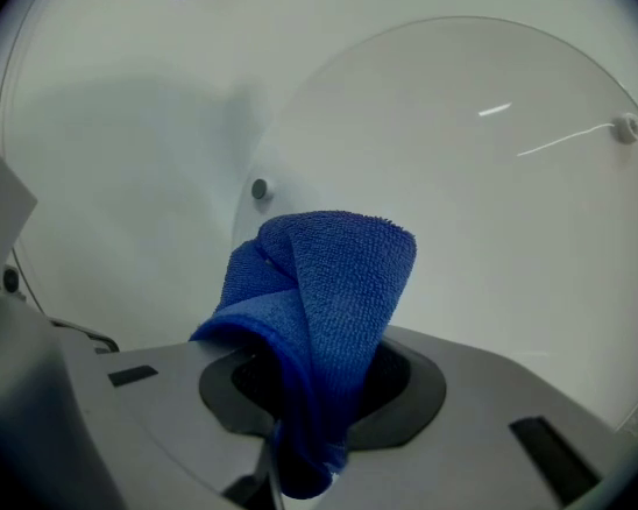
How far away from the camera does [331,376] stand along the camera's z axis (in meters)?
0.07

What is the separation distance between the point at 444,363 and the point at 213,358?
0.09 m

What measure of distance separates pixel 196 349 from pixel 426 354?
0.310ft

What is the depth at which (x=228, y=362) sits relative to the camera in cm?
6.1

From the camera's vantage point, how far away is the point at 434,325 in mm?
120

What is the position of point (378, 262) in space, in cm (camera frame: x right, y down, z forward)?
(2.5, 0.3, 7.0)

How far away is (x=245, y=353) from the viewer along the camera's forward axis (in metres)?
0.07

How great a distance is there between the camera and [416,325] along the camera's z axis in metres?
0.12

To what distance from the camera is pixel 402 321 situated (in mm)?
128

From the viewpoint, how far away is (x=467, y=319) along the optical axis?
0.356 feet

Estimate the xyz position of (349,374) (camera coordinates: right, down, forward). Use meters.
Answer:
(0.013, 0.055, 0.072)

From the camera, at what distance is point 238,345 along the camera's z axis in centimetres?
7.2

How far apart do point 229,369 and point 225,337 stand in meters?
0.02

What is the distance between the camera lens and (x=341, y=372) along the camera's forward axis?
7.2 centimetres

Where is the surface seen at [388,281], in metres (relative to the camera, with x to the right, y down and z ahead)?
(0.029, 0.011, 0.070)

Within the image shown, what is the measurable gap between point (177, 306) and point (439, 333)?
1.936 ft
